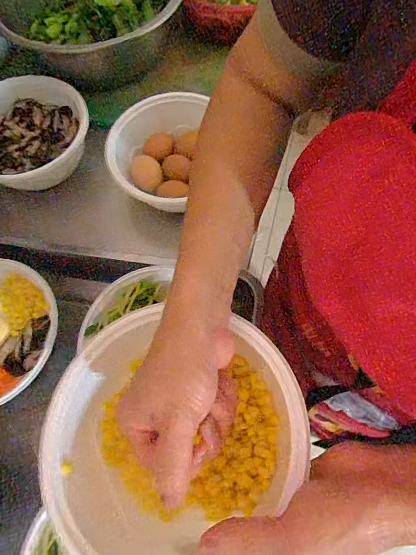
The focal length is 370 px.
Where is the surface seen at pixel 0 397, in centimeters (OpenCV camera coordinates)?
(-21.3, 12.1, 38.5)

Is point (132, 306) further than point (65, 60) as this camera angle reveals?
No

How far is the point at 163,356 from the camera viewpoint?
232 millimetres

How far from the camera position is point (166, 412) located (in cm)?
22.2

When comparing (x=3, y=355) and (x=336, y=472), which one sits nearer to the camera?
(x=336, y=472)

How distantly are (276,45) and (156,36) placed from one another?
0.410m

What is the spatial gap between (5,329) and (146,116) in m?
0.327

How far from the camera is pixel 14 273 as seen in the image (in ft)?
1.419

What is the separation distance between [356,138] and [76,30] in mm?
581

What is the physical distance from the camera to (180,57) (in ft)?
1.980

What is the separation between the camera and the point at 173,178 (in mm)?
508

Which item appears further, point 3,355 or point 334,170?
point 3,355

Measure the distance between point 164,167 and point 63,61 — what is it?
283mm

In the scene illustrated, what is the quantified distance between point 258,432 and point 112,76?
1.919 feet

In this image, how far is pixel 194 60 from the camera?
2.005 ft

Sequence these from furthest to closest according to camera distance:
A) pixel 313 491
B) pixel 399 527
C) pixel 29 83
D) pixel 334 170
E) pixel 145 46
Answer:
pixel 145 46
pixel 29 83
pixel 334 170
pixel 313 491
pixel 399 527

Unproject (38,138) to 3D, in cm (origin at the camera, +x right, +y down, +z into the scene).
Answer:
(-24.9, -20.4, 52.6)

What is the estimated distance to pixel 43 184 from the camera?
518 mm

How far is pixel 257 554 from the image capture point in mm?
209

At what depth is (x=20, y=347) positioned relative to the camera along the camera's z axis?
0.400 m

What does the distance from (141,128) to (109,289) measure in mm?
239

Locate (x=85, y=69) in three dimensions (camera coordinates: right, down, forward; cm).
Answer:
(-20.9, -35.4, 60.0)

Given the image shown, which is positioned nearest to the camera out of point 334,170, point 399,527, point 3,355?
point 399,527
